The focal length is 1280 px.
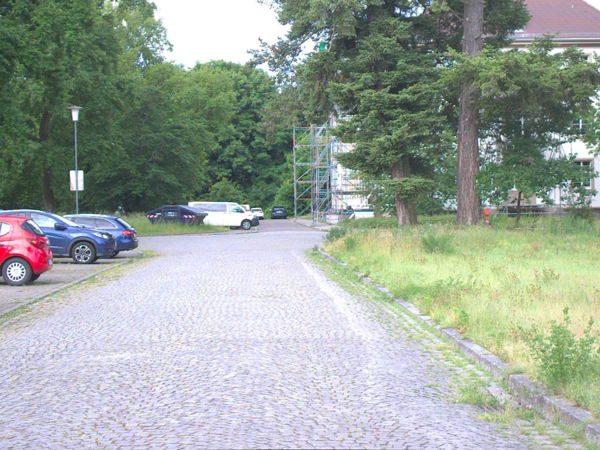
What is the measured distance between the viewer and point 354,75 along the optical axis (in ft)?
165

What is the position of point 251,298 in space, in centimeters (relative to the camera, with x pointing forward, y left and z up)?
(2173, 81, -123)

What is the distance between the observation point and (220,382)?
11.3 metres

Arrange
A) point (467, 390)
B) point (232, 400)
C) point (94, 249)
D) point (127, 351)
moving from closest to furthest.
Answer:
point (232, 400) → point (467, 390) → point (127, 351) → point (94, 249)

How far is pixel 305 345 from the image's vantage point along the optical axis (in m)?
14.4

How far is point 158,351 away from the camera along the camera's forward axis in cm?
1396

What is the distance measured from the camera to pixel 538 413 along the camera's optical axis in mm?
10029

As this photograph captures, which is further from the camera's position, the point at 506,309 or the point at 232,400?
the point at 506,309

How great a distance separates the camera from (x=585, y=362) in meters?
10.7

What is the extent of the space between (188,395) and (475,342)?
4.50 m

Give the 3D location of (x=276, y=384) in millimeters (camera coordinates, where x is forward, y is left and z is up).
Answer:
(11068, 205, -1365)

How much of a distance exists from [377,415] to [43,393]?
3.09 metres

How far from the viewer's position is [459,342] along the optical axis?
1459cm

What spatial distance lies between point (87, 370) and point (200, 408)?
2.93 metres

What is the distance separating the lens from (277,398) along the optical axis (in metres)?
10.4

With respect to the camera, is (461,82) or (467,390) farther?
(461,82)

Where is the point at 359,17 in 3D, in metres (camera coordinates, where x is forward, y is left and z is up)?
(46.71, -2.16, 7.52)

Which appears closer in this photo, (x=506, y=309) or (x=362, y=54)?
(x=506, y=309)

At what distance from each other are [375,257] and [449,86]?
59.5 feet

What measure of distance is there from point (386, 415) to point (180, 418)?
5.02ft

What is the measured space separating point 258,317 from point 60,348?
3864 millimetres

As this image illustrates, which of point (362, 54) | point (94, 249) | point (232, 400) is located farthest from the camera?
point (362, 54)

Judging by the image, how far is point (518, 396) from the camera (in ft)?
32.6
